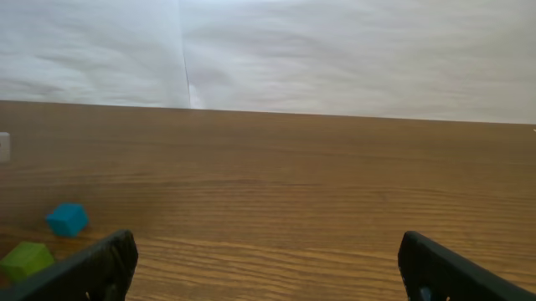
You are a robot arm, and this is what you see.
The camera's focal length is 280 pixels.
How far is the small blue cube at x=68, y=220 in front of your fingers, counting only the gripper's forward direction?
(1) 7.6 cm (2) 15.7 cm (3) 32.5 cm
(2) 15.7 cm
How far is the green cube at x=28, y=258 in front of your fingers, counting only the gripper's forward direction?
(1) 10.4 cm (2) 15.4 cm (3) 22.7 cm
(1) 10.4 cm
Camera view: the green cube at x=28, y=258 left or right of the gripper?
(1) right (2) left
(2) left
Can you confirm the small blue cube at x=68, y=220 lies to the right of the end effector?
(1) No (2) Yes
(1) No
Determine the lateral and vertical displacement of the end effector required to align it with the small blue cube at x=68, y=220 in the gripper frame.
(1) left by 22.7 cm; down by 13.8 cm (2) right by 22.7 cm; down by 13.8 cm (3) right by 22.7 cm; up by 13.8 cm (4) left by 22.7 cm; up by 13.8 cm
(1) left by 22.7 cm; down by 13.8 cm
